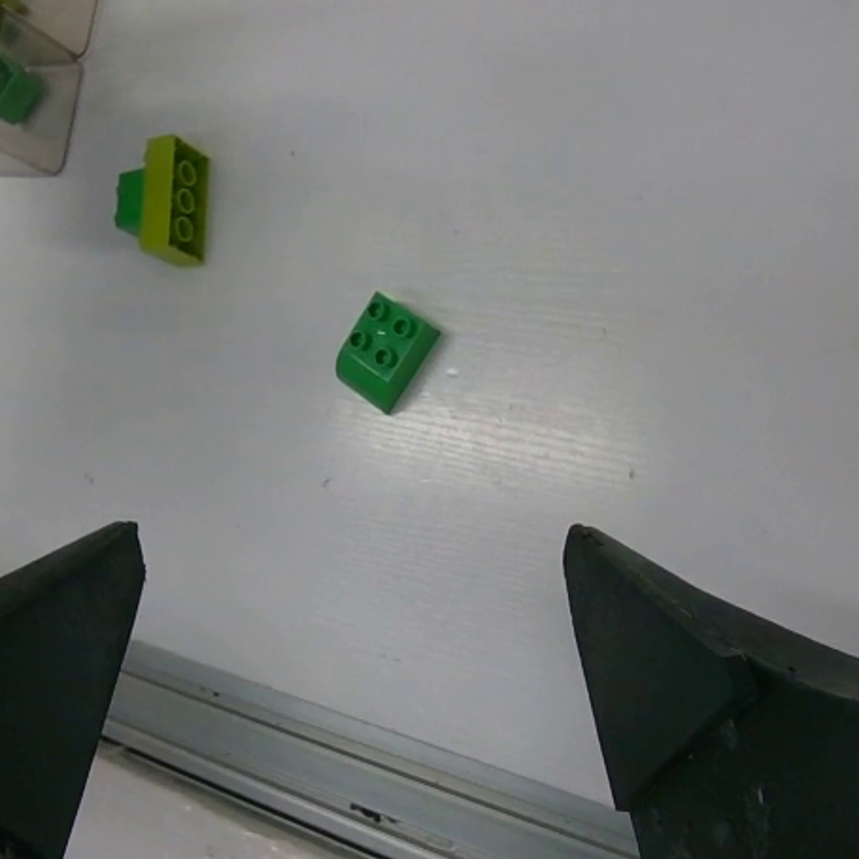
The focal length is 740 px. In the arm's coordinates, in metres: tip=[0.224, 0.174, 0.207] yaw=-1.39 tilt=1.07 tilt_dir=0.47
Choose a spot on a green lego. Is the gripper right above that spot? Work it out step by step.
Green lego: pixel (382, 357)
Spot straight below the gripper: (573, 543)
Offset right in the picture ~ -0.081 m
Offset up in the picture ~ 0.085 m
Picture right, in the arm's axes = (cos(yaw), sin(yaw)) = (cos(-1.39), sin(-1.39)) = (0.180, -0.984)
Picture up, in the arm's axes = (-sin(yaw), cos(yaw)) = (0.984, 0.180)
Move = offset right * picture right + offset up * picture up = -0.081 * (0.180, -0.984) + 0.085 * (0.984, 0.180) = (0.069, 0.095) m
New position = tip + move = (0.224, 0.174) + (0.069, 0.095) = (0.293, 0.269) m
Length of the move = sqrt(0.069**2 + 0.095**2) = 0.117 m
Lined up (within 0.02 m)? 0.117 >= 0.02, so no
